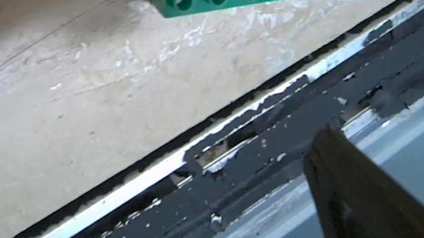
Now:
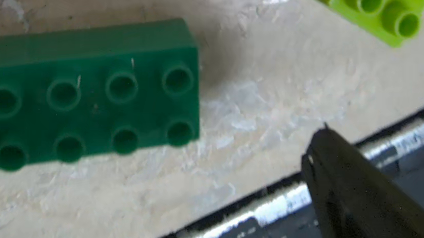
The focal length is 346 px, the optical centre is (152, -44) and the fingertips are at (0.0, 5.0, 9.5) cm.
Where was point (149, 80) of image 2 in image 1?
out of view
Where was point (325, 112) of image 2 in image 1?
out of view
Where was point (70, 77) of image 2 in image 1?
out of view
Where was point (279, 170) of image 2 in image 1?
[321, 40]
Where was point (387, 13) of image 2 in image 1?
out of view
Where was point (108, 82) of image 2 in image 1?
out of view
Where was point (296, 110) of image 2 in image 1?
out of view
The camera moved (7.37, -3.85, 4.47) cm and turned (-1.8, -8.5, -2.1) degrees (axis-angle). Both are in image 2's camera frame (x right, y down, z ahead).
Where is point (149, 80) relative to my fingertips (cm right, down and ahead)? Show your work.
Same point in image 1: out of view, so can't triangulate
Depth by eye ~ 10.2 cm
Right of the camera ~ -0.1 cm
Down from the camera ~ 3.4 cm
Offset = (right, down, depth) - fingertips = (-0.1, 3.4, 10.2) - (0.0, 5.0, 9.5) = (-0.1, -1.6, 0.7) cm
Between the fingers? maybe
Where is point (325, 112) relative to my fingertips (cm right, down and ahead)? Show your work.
Same point in image 1: out of view, so can't triangulate
Depth by eye ~ 13.8 cm
Right of the camera ~ 6.9 cm
Down from the camera ~ 5.9 cm
Offset = (right, down, depth) - fingertips = (6.9, 5.9, 13.8) - (0.0, 5.0, 9.5) = (6.9, 0.9, 4.3) cm
Between the fingers? no
